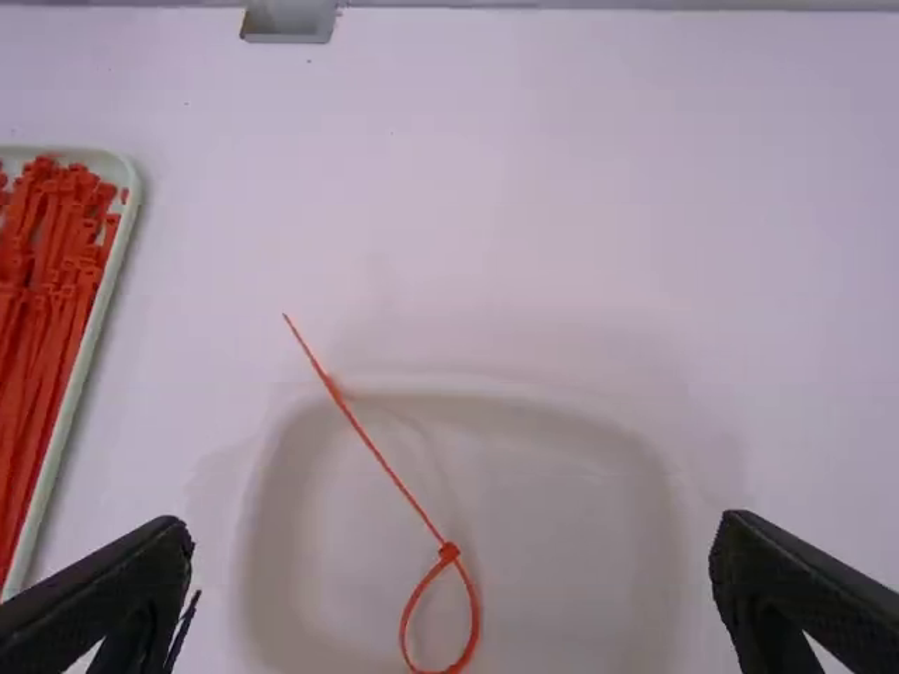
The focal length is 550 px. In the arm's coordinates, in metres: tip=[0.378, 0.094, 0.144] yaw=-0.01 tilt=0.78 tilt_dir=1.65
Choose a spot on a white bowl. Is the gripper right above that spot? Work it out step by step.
White bowl: at (590, 492)
Where the gripper would land: (490, 534)
Error right in the picture ≈ 0.048 m
Error up in the picture ≈ 0.017 m
Picture right, in the arm's axes = (cos(yaw), sin(yaw)) = (cos(-0.01), sin(-0.01)) = (1.000, -0.010)
Picture up, in the arm's axes = (-sin(yaw), cos(yaw)) = (0.010, 1.000)
Move = error right · picture right + error up · picture up = 0.048 · (1.000, -0.010) + 0.017 · (0.010, 1.000) = (0.048, 0.017) m
Target = tip + move = (0.378, 0.094) + (0.048, 0.017) = (0.426, 0.111) m
Length of the move = √(0.048² + 0.017²) = 0.051 m
Lined up (within 0.02 m)? 0.051 ≥ 0.02, so no
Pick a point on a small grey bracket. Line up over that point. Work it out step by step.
Small grey bracket: at (288, 21)
Where the gripper would land: (490, 534)
Error right in the picture ≈ -0.127 m
Error up in the picture ≈ 0.332 m
Picture right, in the arm's axes = (cos(yaw), sin(yaw)) = (cos(-0.01), sin(-0.01)) = (1.000, -0.010)
Picture up, in the arm's axes = (-sin(yaw), cos(yaw)) = (0.010, 1.000)
Move = error right · picture right + error up · picture up = -0.127 · (1.000, -0.010) + 0.332 · (0.010, 1.000) = (-0.124, 0.333) m
Target = tip + move = (0.378, 0.094) + (-0.124, 0.333) = (0.254, 0.427) m
Length of the move = √((-0.124)² + 0.333²) = 0.355 m
Lined up to begin with (within 0.02 m)? 0.355 ≥ 0.02, so no
